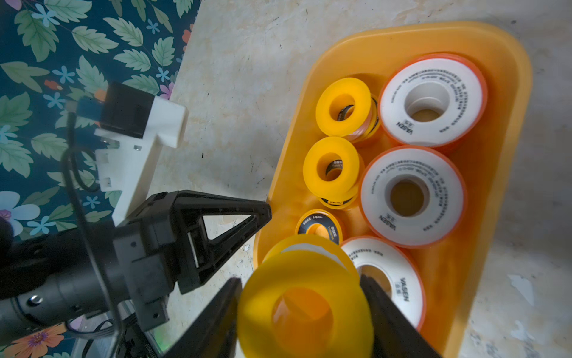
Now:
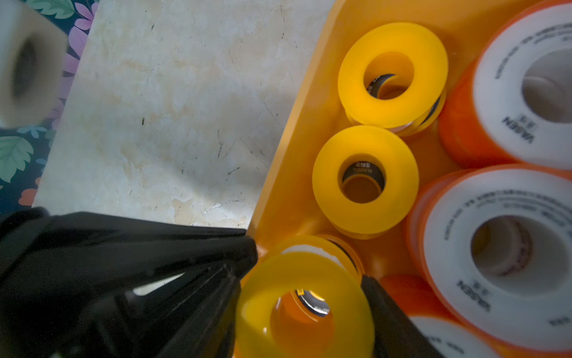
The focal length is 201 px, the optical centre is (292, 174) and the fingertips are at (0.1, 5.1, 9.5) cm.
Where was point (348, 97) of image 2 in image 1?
[321, 122]
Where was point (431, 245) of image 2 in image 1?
[365, 198]
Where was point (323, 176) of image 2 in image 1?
[308, 168]
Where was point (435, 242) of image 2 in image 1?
[367, 196]
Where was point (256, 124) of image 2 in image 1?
[274, 148]
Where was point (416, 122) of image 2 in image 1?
[366, 132]
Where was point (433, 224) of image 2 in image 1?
[365, 186]
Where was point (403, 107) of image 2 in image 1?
[350, 124]
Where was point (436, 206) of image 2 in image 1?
[366, 176]
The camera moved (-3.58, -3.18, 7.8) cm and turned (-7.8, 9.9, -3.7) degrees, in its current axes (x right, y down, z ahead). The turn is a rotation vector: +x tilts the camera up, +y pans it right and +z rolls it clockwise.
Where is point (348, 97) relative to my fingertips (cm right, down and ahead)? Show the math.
Same point in image 1: (321, 122)
Lens distortion: small
Without the rotation = (321, 122) rotated by (7.8, -9.9, 3.7) degrees = (291, 93)
Parallax in x = 291 - 348 = -57 px
Pixels from centre = 291 - 292 = -1 px
Depth = (focal length * move right - pixels from centre * move ahead) / parallax = (201 * (-3.58) - (-1) * 7.8) / (-57) = (-719.58 - (-7.8)) / (-57) = -711.78 / (-57) = 12.5 cm
Right of the camera ~ 3.5 cm
Down from the camera ~ -4.5 cm
From the fingertips = (right, down, depth) - fingertips = (3.5, -4.5, 12.5) - (0.1, 5.1, 9.5) = (3.4, -9.6, 3.0) cm
Between the fingers? no
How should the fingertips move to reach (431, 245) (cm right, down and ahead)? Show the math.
Same point in image 1: (365, 198)
Lens distortion: small
Without the rotation = (365, 198) rotated by (7.8, -9.9, 3.7) degrees = (326, 173)
Parallax in x = 326 - 431 = -105 px
Pixels from centre = 326 - 292 = 34 px
Depth = (focal length * move right - pixels from centre * move ahead) / parallax = (201 * (-3.58) - 34 * 7.8) / (-105) = (-719.58 - 265.2) / (-105) = -984.78 / (-105) = 9.4 cm
Right of the camera ~ 6.5 cm
Down from the camera ~ 3.1 cm
From the fingertips = (right, down, depth) - fingertips = (6.5, 3.1, 9.4) - (0.1, 5.1, 9.5) = (6.4, -2.0, -0.1) cm
Between the fingers? no
